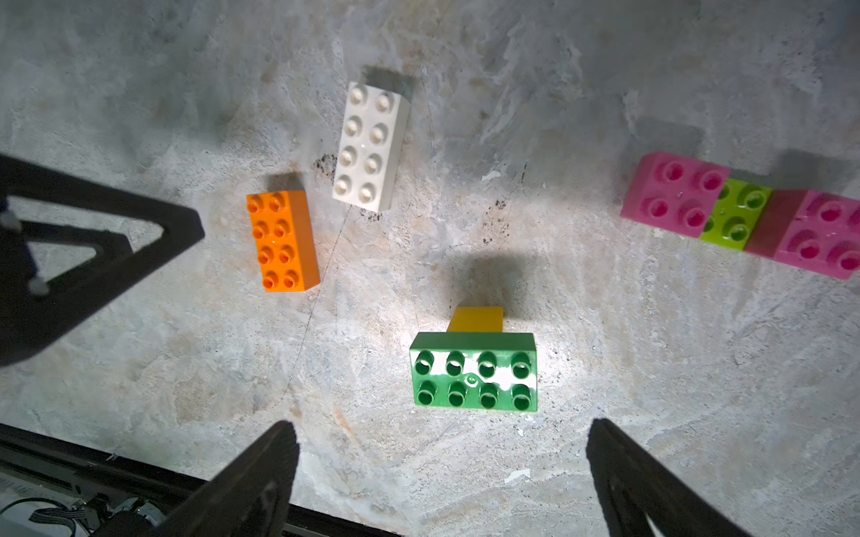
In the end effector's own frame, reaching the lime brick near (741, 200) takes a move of 15.3 centimetres to the right, 4.7 centimetres up and 9.0 centimetres forward.
